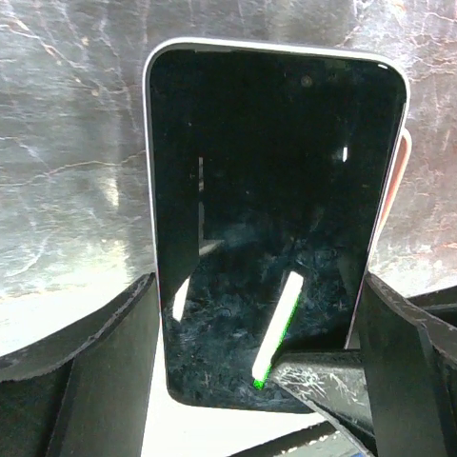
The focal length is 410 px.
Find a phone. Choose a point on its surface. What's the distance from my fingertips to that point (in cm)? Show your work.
Where the fingertips would meet: at (261, 281), depth ~ 14.9 cm
Phone: at (275, 118), depth ~ 11.0 cm
Forward = object depth - fingertip depth = 11.0 - 14.9 = -3.9 cm
Right of the fingertips ~ 0.4 cm
Down from the fingertips ~ -4.8 cm
Total distance = sqrt(forward**2 + right**2 + down**2) = sqrt((-3.9)**2 + 0.4**2 + (-4.8)**2) = 6.2 cm
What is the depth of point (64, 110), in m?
0.125
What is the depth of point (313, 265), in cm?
13.3
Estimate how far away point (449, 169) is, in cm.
24.1
